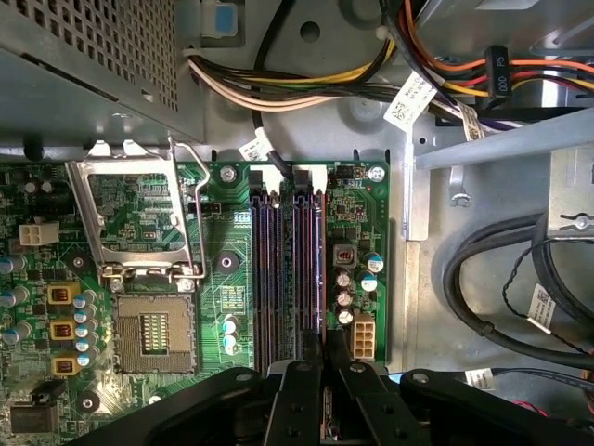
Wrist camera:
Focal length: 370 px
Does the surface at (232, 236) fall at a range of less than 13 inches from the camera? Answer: yes
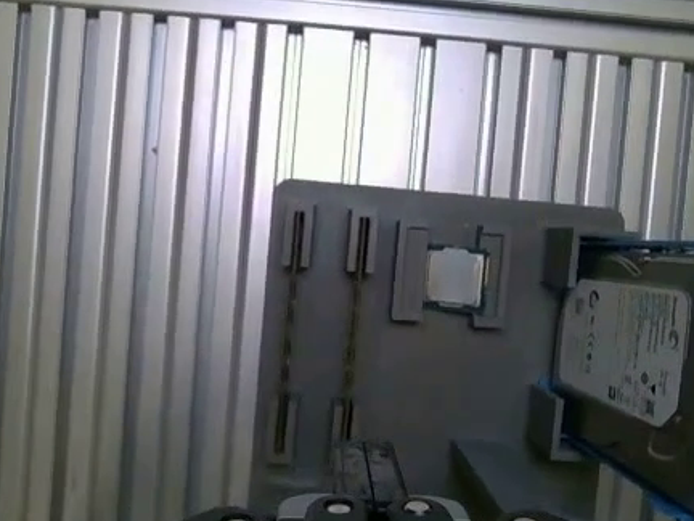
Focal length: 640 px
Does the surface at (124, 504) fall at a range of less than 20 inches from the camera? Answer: yes
